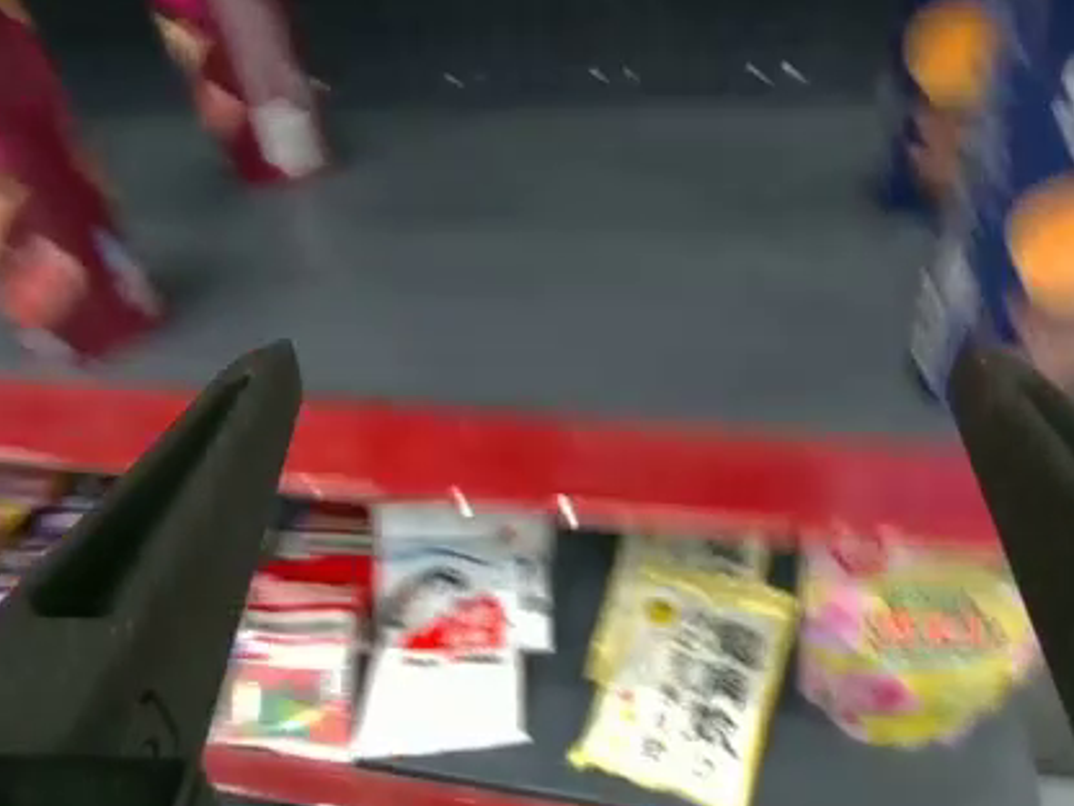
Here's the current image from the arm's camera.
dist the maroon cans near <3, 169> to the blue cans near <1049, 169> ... 14 inches
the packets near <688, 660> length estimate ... 7 inches
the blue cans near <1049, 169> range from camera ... 9 inches
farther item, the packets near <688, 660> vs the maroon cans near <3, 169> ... the packets
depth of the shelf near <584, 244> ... 17 inches
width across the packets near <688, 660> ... 5 inches
